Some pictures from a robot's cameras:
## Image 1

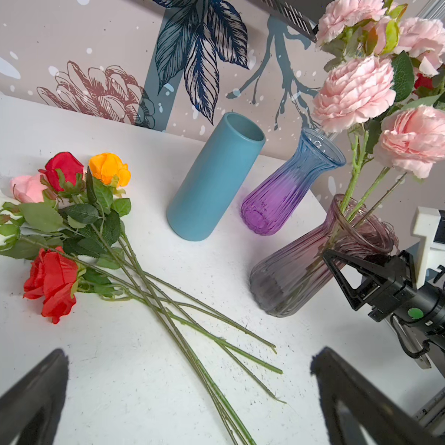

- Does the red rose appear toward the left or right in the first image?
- left
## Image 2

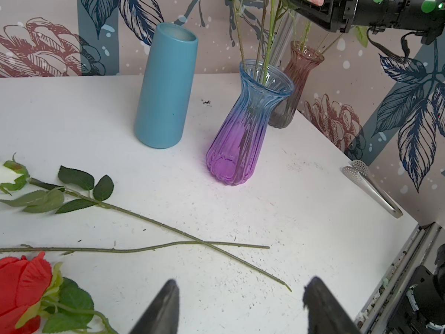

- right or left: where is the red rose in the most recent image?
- left
